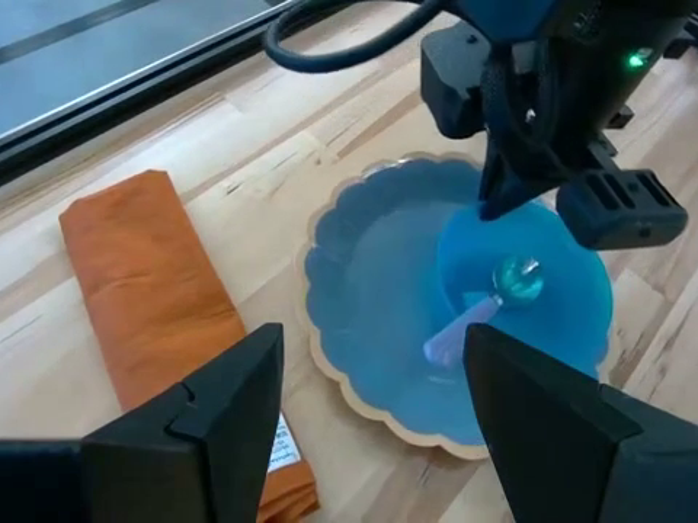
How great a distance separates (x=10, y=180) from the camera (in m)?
0.333

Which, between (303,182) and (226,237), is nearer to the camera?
(226,237)

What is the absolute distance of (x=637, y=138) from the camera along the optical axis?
1.500 feet

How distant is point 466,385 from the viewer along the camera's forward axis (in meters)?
0.304

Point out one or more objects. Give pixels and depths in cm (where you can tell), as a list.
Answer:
- plate [367, 291]: 32.7 cm
- spoon [457, 334]
- napkin [149, 304]: 28.0 cm
- bowl [556, 314]: 32.0 cm

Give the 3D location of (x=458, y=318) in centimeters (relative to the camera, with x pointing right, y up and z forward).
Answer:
(7.4, -3.9, 31.9)

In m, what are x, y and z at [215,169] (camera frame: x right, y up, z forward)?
(-0.104, 0.072, 0.366)

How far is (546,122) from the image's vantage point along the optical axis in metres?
0.231

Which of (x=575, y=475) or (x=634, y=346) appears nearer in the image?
(x=575, y=475)

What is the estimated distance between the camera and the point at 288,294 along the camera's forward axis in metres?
0.324

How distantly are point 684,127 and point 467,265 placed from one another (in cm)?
31.5

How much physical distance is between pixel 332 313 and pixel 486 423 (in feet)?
0.728

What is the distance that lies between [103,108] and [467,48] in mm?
279

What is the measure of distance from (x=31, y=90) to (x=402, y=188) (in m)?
1.808

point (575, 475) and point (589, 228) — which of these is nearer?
point (575, 475)

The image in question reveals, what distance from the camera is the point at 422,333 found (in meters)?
0.317

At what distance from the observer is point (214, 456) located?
6.1cm

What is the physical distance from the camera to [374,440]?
0.931 ft
